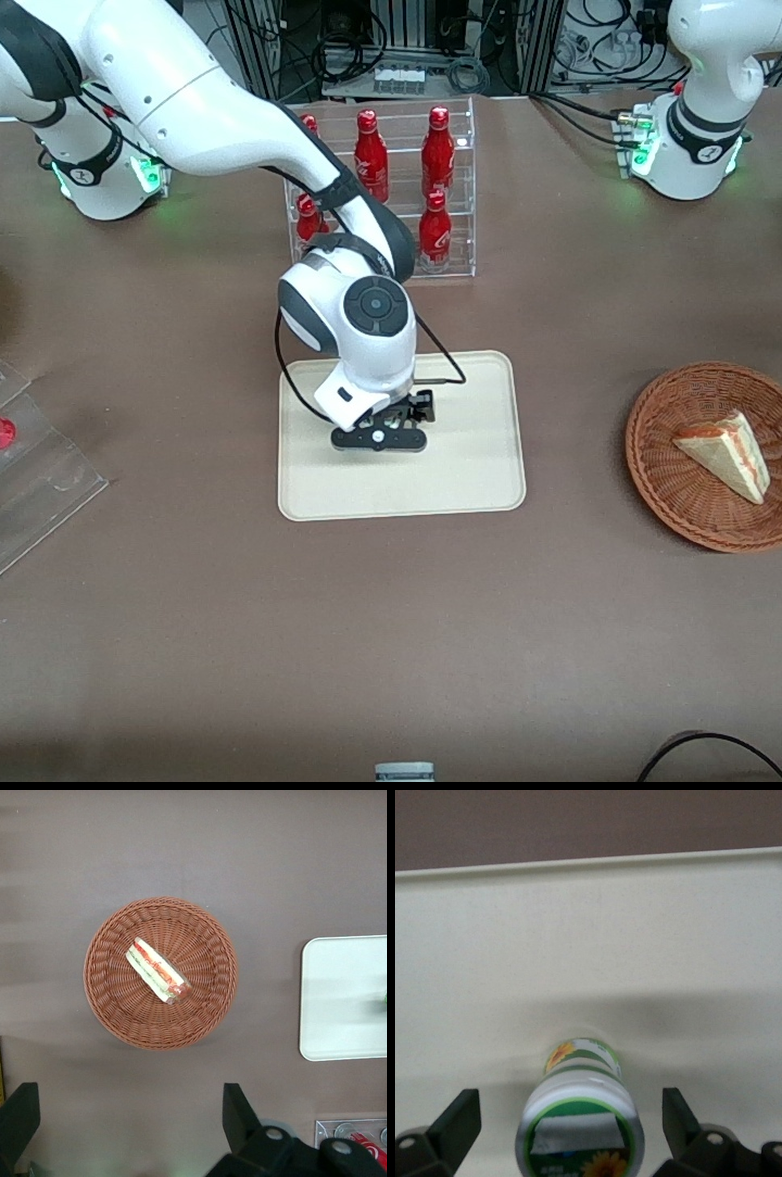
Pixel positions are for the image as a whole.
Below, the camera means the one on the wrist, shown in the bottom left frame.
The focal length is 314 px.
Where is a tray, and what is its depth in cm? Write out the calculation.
Pixel: (349, 999)
Opposite edges: (356, 936), (356, 1058)
Size in pixels = 1058 - 936 = 122 px
True size ≈ 25.5 cm
Distance from the camera = focal length * true size / size in pixels = 314 * 25.5 / 122 = 65.6 cm
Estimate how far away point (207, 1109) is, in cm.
66.9
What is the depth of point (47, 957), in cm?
61.5
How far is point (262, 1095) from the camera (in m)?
0.67
